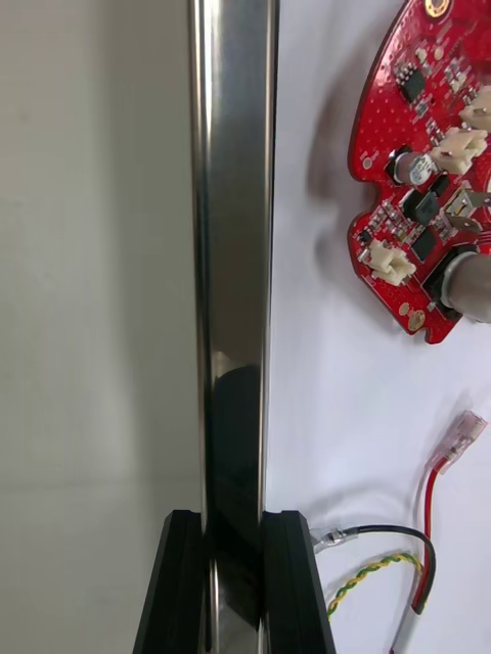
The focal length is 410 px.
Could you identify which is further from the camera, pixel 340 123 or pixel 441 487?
pixel 441 487

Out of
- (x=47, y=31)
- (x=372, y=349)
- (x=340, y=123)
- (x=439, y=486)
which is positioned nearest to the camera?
(x=47, y=31)

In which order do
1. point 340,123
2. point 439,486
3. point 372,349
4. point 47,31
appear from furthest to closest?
point 439,486, point 372,349, point 340,123, point 47,31

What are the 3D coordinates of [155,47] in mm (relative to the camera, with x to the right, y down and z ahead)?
(-20, -68, 98)

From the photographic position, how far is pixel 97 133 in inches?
4.01

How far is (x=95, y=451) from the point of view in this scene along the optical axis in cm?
12.8

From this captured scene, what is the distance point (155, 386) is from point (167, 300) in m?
0.028

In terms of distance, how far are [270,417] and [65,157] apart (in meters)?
0.098

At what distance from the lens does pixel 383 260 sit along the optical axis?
0.119m

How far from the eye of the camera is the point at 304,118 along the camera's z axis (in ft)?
0.362

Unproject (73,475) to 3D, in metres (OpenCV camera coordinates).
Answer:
(-0.053, 0.048, 0.129)

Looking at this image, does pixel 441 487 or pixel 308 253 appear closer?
pixel 308 253

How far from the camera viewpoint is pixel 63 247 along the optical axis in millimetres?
108

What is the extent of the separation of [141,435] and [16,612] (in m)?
0.082

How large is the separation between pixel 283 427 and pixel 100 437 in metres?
0.060

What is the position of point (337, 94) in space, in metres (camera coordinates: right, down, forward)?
(0.028, -0.064, 0.110)

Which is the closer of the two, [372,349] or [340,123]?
[340,123]

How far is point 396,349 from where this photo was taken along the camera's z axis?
13.9 centimetres

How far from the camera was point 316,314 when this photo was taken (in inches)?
5.07

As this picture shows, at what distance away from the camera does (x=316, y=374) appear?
0.136 m

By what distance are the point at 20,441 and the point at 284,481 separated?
89mm

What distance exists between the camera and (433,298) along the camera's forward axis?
0.432 feet

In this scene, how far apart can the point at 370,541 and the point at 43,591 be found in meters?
0.125
